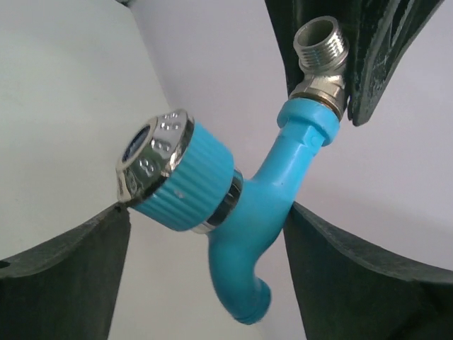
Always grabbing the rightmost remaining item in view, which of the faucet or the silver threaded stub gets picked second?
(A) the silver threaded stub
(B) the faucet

B

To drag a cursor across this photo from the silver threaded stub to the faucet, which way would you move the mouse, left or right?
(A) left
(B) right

A

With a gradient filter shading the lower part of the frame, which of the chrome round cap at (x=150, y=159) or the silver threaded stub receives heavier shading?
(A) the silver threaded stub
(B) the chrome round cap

B

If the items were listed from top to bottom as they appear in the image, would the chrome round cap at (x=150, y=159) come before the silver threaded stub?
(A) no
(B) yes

A

